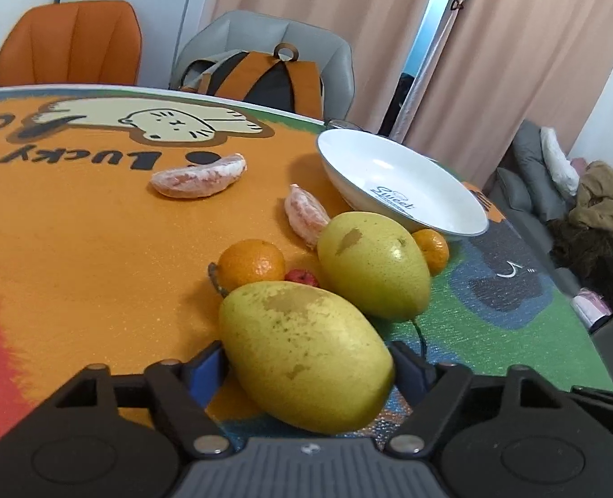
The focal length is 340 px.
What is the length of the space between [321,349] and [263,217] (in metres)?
0.171

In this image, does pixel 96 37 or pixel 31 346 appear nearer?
pixel 31 346

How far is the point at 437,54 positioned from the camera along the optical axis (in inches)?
53.29

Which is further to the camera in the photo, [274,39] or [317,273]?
[274,39]

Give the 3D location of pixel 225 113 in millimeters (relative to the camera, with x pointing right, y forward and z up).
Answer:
(-115, 441, 195)

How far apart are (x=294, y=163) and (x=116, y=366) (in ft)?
0.939

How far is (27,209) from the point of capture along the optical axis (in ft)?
0.620

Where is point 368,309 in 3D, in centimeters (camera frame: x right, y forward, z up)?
(3.7, 19.4, -3.6)

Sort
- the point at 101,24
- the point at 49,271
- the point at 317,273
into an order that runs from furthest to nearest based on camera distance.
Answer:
the point at 101,24, the point at 317,273, the point at 49,271

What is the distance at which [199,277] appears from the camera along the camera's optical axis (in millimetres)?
199

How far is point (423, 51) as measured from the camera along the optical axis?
4.761 ft

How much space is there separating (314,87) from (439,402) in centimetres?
77.3

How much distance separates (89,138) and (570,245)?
193.8 cm

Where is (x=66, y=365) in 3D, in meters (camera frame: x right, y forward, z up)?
(-0.118, 0.126, -0.055)

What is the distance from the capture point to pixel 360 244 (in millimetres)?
189

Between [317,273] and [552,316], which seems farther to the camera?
[552,316]

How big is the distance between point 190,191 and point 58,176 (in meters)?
0.129

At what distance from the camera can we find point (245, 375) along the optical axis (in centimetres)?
12.1

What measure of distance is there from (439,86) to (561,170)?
0.948 m

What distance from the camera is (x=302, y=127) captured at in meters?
0.475

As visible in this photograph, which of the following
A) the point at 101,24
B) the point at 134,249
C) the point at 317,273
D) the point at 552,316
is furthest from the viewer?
the point at 101,24

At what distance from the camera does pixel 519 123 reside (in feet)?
5.586

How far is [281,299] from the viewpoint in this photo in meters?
0.127
